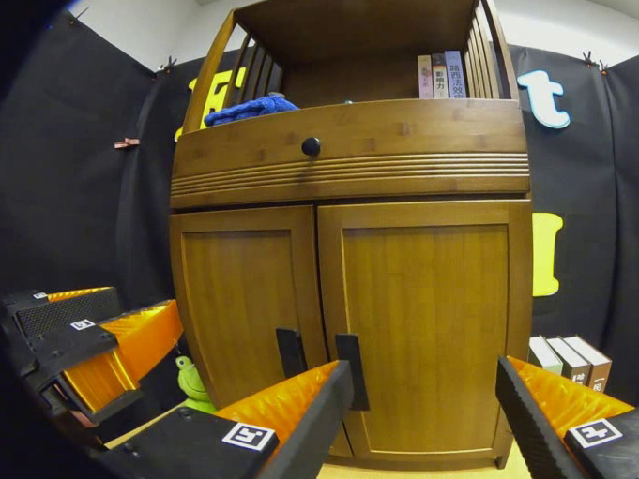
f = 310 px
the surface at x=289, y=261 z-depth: 0.409 m.
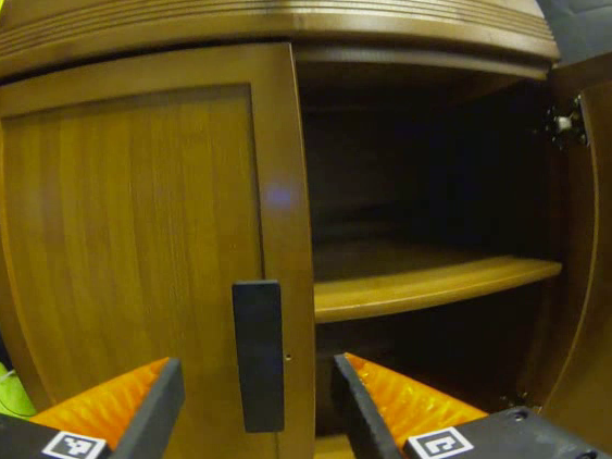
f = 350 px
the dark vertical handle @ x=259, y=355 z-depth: 0.213 m.
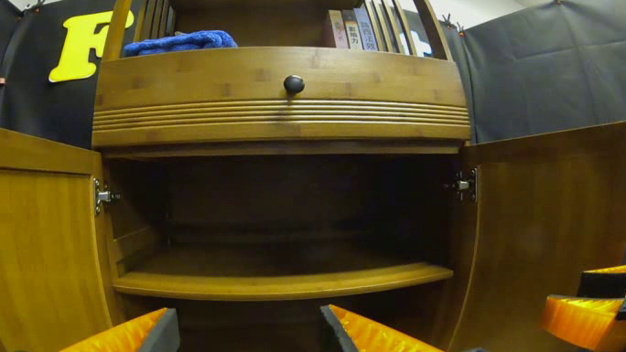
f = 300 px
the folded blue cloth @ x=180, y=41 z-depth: 0.395 m.
